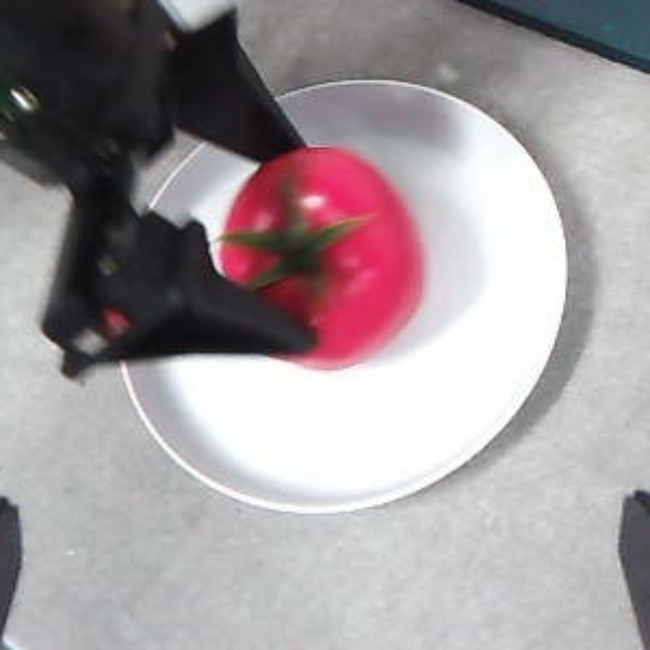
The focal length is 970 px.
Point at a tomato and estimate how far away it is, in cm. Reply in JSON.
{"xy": [319, 235], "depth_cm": 34.8}
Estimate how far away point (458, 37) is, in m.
0.44
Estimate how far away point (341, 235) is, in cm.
34.8
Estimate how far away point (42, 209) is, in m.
0.47
